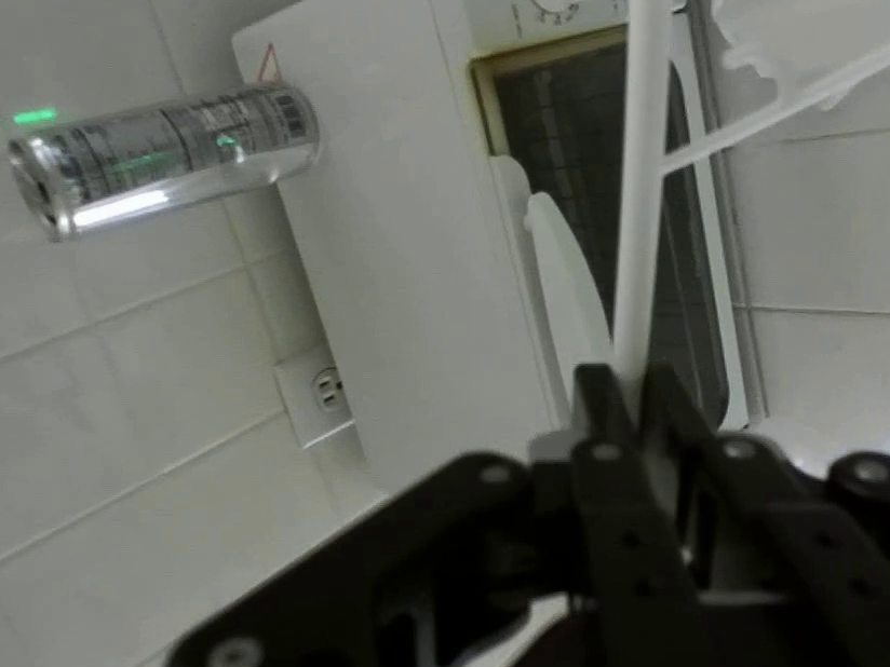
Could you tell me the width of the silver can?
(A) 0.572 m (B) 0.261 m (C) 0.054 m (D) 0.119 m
C
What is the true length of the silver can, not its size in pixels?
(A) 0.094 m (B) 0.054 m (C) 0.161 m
C
